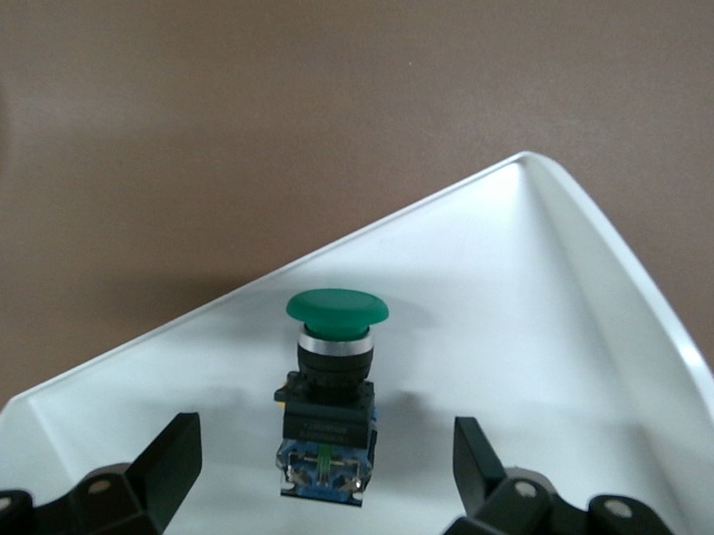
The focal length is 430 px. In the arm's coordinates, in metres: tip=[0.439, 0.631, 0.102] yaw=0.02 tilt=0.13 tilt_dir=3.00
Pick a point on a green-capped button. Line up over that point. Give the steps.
Green-capped button: pixel (333, 312)
Going straight down, the gripper lands at: (340, 403)
Error right in the picture ≈ -0.004 m
Error up in the picture ≈ 0.037 m
Picture right, in the arm's axes = (cos(yaw), sin(yaw)) = (cos(0.02), sin(0.02)) = (1.000, 0.020)
Picture up, in the arm's axes = (-sin(yaw), cos(yaw)) = (-0.020, 1.000)
Move = error right × picture right + error up × picture up = -0.004 × (1.000, 0.020) + 0.037 × (-0.020, 1.000) = (-0.005, 0.037) m
Target = tip + move = (0.439, 0.631) + (-0.005, 0.037) = (0.434, 0.668) m
Length of the move = √((-0.005)² + 0.037²) = 0.037 m
Lined up before moving (within 0.02 m)? 0.037 ≥ 0.02, so no
